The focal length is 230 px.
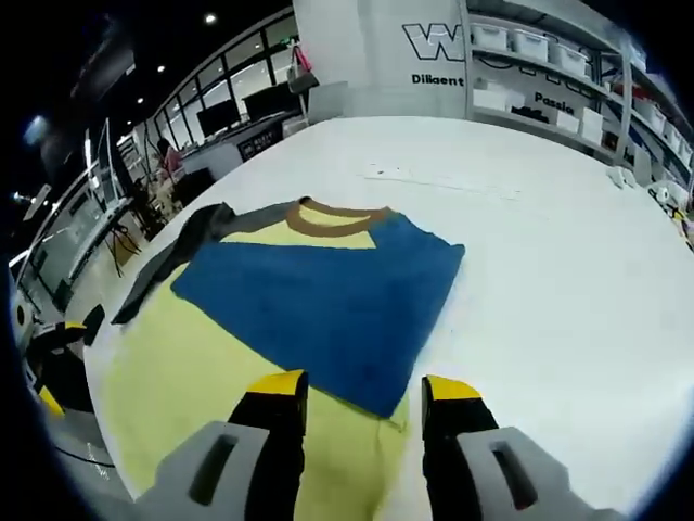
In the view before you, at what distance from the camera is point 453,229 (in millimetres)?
231

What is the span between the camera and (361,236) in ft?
0.78

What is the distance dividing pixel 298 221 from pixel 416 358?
212 millimetres

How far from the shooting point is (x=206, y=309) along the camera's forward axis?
0.654 feet

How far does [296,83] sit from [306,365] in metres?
2.58

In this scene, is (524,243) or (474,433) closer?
(474,433)

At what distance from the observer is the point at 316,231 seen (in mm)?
254

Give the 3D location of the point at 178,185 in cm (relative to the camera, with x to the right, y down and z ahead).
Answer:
(-203.3, -97.2, 181.8)

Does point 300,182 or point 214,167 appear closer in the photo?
point 300,182

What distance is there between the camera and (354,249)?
22.4cm

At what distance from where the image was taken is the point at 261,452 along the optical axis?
4.5 cm

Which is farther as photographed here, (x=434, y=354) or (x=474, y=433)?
(x=434, y=354)

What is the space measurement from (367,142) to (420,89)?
561mm

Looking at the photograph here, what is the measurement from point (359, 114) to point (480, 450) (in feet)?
3.68

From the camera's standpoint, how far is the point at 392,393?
0.414 feet

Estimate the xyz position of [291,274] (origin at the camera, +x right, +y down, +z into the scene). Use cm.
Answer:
(-6.5, 0.2, 20.9)

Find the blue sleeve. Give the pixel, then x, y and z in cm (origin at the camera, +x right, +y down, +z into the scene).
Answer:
(325, 299), at (-2.8, 2.2, 18.5)

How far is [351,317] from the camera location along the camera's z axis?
17.0 centimetres

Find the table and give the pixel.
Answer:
[564, 272]
